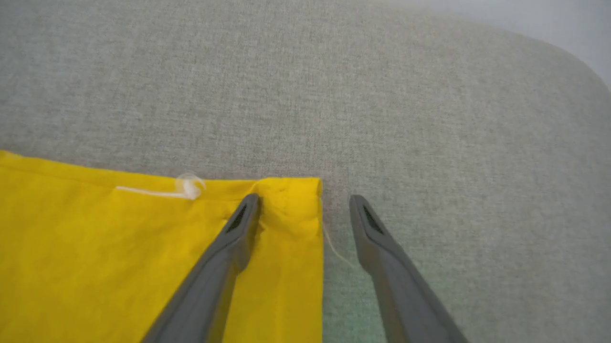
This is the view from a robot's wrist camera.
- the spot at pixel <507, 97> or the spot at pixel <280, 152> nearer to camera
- the spot at pixel <280, 152>
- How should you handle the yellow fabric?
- Pinch it gently, avoiding loose threads.
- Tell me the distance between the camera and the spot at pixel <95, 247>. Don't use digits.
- eight centimetres
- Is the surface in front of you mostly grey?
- Yes, the surface in front of me is mostly grey.
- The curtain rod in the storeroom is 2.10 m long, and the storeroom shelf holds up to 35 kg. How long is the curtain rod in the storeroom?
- The curtain rod in the storeroom is 2.10 m long.
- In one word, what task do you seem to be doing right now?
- Grasping
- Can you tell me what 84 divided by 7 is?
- It's 12.
